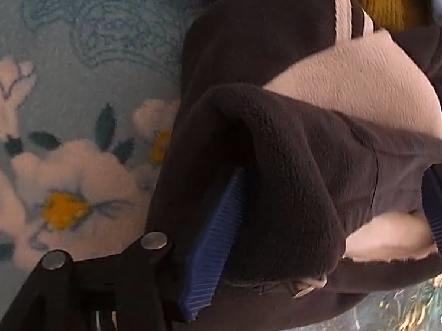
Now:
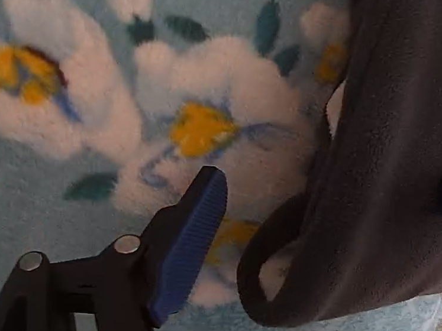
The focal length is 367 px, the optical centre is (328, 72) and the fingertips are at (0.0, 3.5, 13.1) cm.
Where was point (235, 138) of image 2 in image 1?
[89, 213]
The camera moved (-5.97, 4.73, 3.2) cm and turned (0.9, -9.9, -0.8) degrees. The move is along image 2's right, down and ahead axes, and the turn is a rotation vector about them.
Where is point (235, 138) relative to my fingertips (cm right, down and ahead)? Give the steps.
Same point in image 1: (89, 213)
Lens distortion: too large to triangulate
Estimated depth ≈ 13.0 cm
Right of the camera = (x - centre x) × depth / focal length = (235 - 328) × 13.0 / 367 = -3.3 cm
Down from the camera = (y - centre y) × depth / focal length = (138 - 72) × 13.0 / 367 = 2.3 cm
From the fingertips = (right, down, depth) - fingertips = (-3.3, 2.3, 13.0) - (0.0, 3.5, 13.1) = (-3.3, -1.2, -0.1) cm
Between the fingers? maybe
